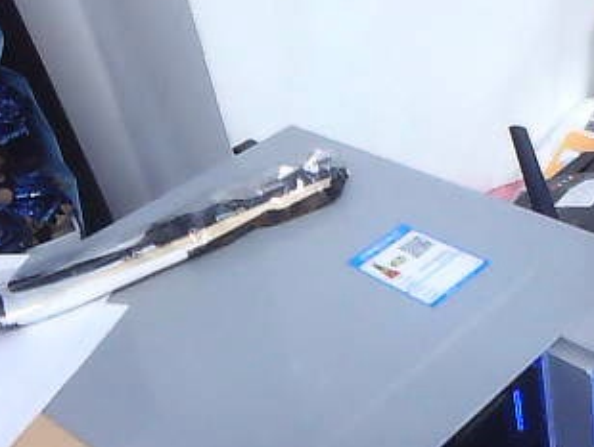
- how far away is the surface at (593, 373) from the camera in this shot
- 37.3 cm or so.
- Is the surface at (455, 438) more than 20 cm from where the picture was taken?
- Yes.
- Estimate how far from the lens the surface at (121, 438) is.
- Depth: 39.2 cm.
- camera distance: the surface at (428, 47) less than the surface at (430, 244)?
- No.
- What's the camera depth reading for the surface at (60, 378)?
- It's roughly 43.4 cm from the lens.
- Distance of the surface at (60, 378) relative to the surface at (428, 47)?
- It comes to 54.9 cm.
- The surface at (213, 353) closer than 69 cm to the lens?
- Yes.
